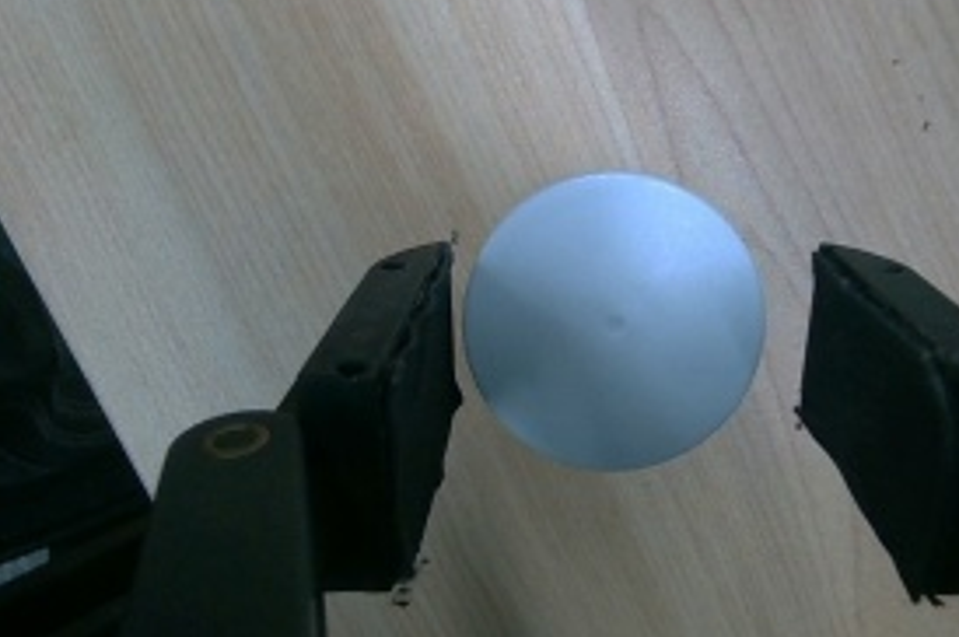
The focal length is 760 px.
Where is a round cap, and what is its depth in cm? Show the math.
Position in the image: (614, 320)
Edge pixels: (463, 322), (764, 322)
Apparent size = 764 − 463 = 301 px
Real size ≈ 3.9 cm
Depth = focal length × real size / apparent size = 760 × 3.9 / 301 = 9.8 cm
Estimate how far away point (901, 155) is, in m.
0.153
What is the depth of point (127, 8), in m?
0.146
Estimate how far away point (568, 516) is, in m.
0.156
